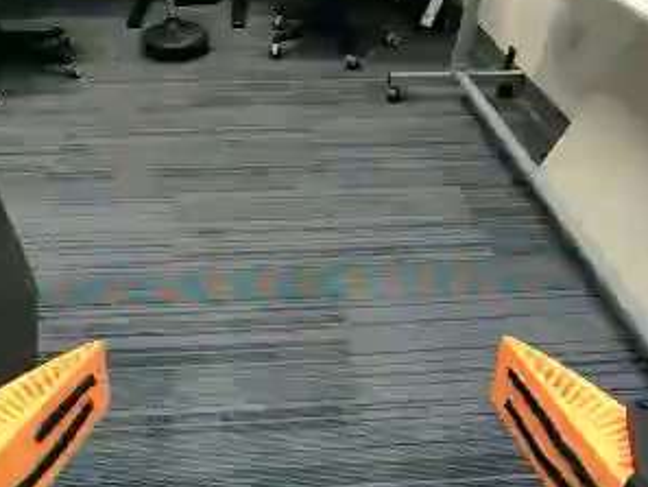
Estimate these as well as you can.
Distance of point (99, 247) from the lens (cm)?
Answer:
141.1
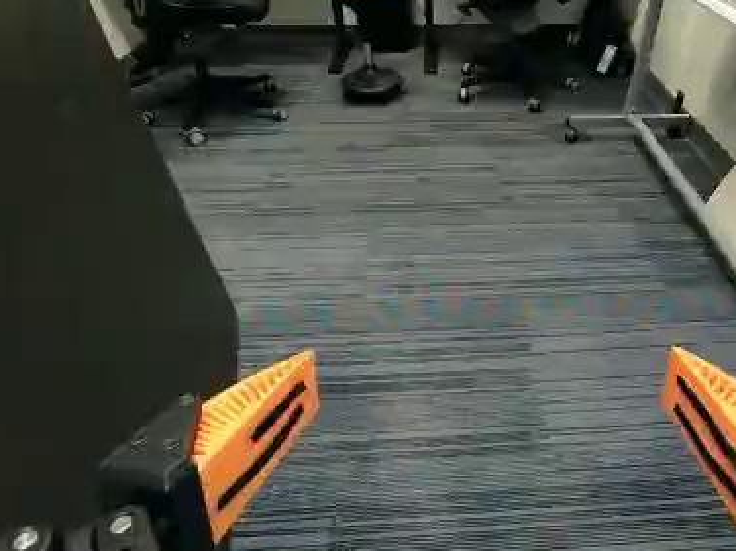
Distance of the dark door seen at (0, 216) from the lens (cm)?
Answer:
59.1
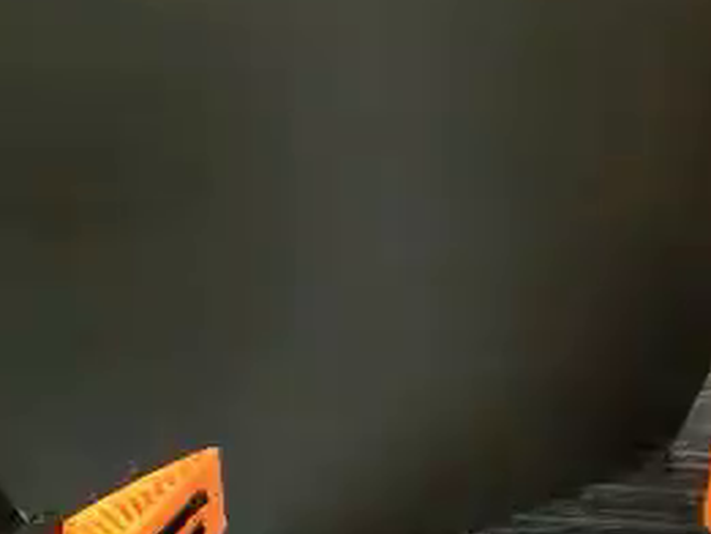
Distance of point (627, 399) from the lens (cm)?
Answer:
91.7
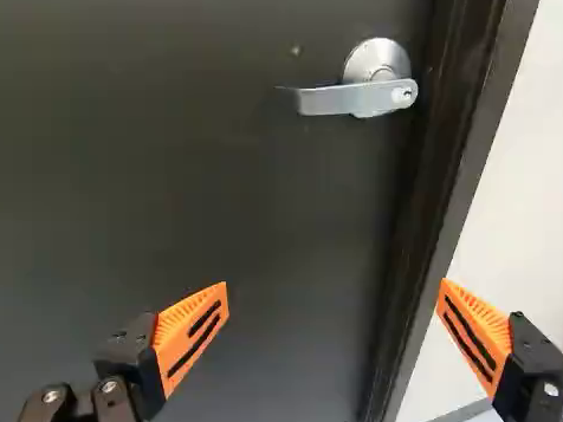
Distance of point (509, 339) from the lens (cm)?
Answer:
10.5
